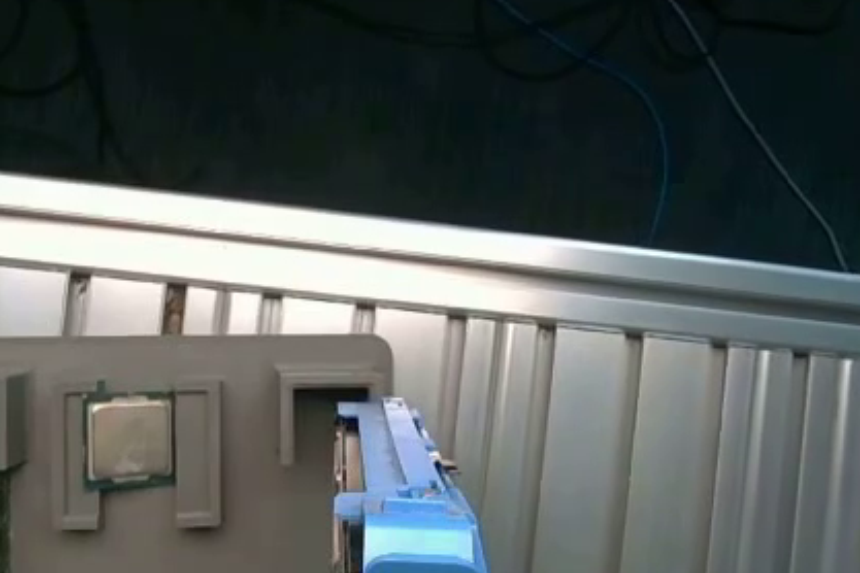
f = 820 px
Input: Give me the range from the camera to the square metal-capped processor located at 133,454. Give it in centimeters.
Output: Maybe 32.2cm.
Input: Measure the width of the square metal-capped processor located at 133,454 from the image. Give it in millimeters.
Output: It measures about 32mm.
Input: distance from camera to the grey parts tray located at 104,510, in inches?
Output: Around 12.8in.
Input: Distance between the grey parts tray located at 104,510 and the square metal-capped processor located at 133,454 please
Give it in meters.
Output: It comes to 0.027m.
